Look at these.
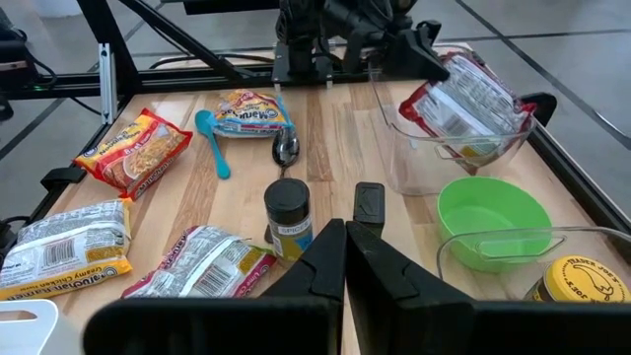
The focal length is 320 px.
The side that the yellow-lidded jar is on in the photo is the right.
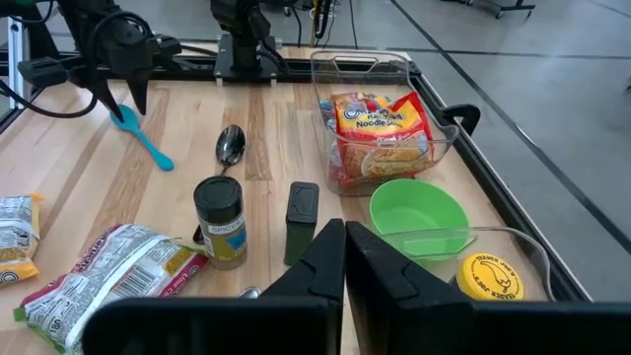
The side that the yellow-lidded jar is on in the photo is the right.
